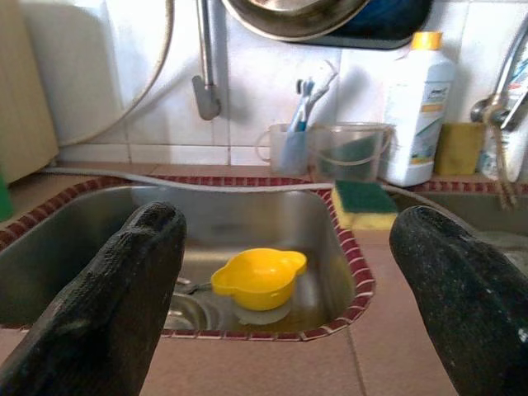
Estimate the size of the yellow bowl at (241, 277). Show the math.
Physical size ≈ 11.7 cm
Opposite edges: (213, 274), (293, 283)
Size in pixels = √((293 - 213)² + (283 - 274)²) = 81 px
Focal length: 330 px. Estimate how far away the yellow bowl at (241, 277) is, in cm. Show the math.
Distance from the camera = focal length × physical size / size in pixels = 330 × 11.7 / 81 = 47.7 cm
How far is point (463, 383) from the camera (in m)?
0.071
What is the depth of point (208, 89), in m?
0.528
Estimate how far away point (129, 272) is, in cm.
6.5
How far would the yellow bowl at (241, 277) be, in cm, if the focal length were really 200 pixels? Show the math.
Distance from the camera = focal length × physical size / size in pixels = 200 × 11.7 / 81 = 28.9 cm
